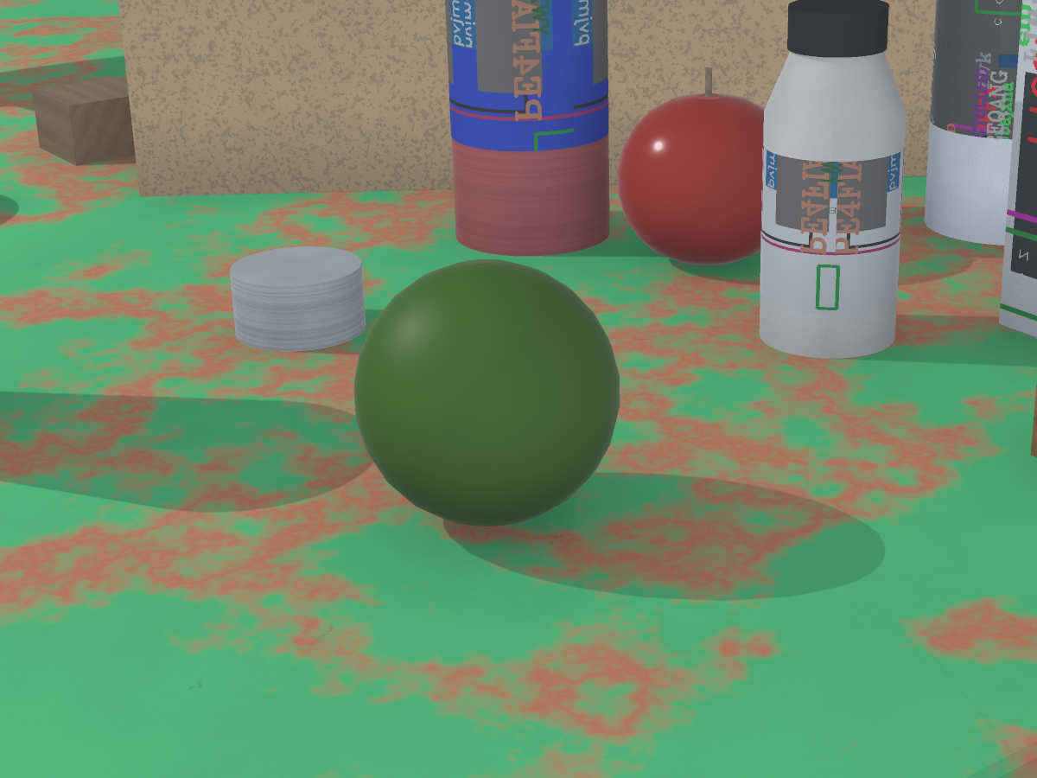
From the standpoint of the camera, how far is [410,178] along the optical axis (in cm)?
75.9

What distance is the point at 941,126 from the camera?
2.184ft

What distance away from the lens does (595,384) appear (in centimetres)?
42.9

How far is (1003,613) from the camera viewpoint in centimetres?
40.4

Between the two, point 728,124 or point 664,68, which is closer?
point 728,124

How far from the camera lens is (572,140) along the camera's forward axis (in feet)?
2.15

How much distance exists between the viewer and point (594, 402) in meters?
0.43

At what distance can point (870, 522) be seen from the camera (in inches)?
17.70

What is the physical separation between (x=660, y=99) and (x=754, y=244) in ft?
0.45

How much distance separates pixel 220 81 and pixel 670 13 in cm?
18.8

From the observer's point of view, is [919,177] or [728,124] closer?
[728,124]

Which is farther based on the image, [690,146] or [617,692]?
[690,146]

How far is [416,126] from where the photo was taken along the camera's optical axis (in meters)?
0.75

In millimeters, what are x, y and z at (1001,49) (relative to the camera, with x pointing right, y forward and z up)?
(172, 638, 121)

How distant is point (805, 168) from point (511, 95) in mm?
145

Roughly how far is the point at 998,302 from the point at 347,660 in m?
0.30

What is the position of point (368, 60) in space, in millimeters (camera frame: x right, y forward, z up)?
(-62, 741, 136)
